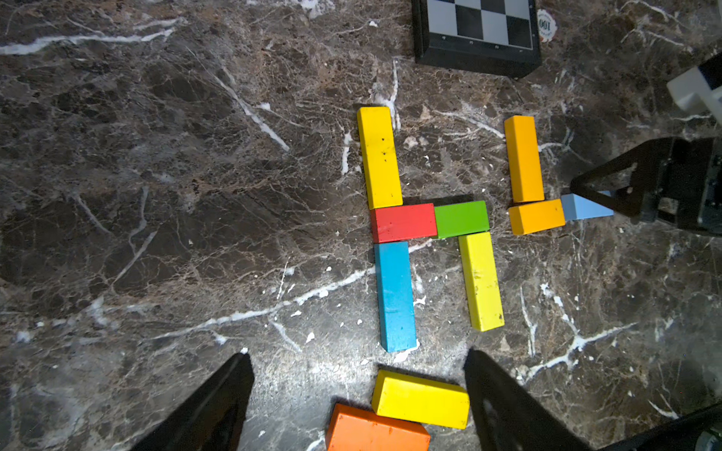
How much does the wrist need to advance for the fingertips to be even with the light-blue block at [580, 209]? About 19.9 cm
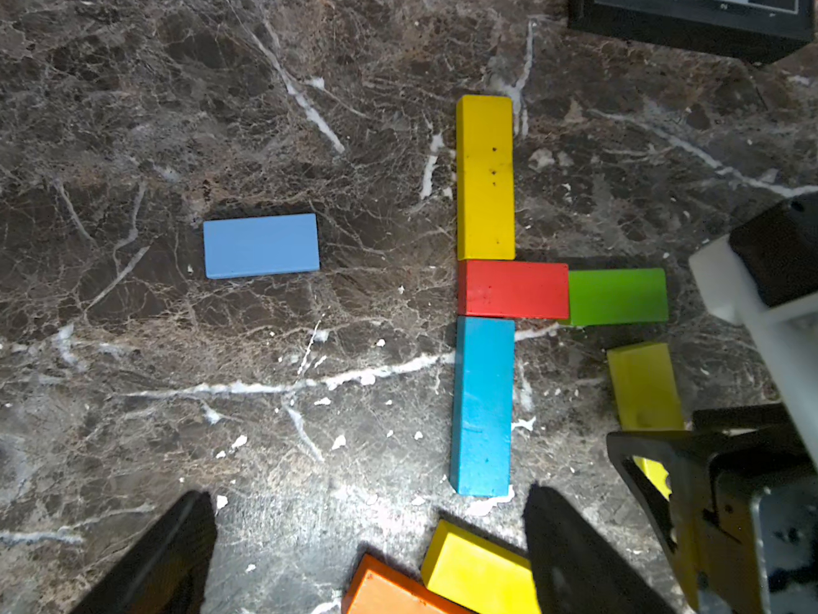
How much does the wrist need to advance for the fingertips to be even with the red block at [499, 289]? About 14.2 cm
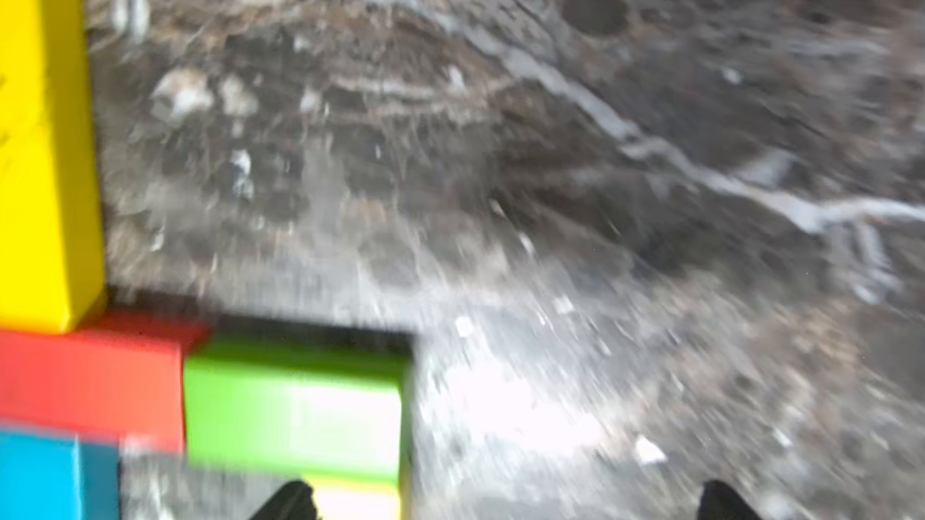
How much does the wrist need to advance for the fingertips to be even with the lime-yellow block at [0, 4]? About 6.4 cm
